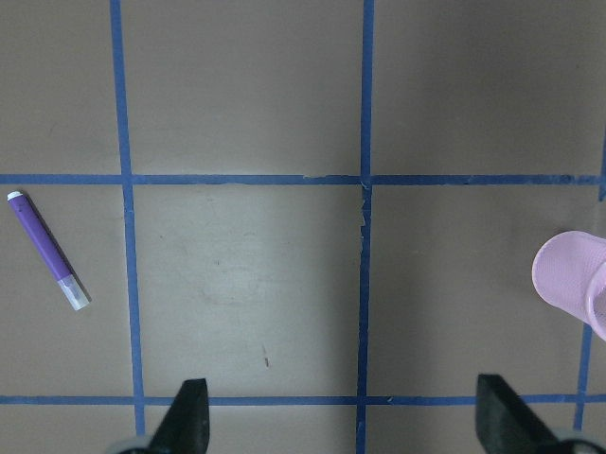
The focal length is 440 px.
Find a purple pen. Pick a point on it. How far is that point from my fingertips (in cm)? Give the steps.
Where the fingertips would meet: pixel (339, 386), depth ≈ 16.0 cm
Purple pen: pixel (17, 200), depth ≈ 43.2 cm
Ahead = object depth - fingertip depth = 43.2 - 16.0 = 27.2 cm
Right of the fingertips ≈ -29.6 cm
Down from the fingertips ≈ -8.5 cm
Distance = sqrt(ahead^2 + right^2 + down^2) = sqrt(27.2^2 + (-29.6)^2 + (-8.5)^2) = 41.1 cm
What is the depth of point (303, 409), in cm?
48.0
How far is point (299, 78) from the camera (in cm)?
42.8
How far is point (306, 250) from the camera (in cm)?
45.4
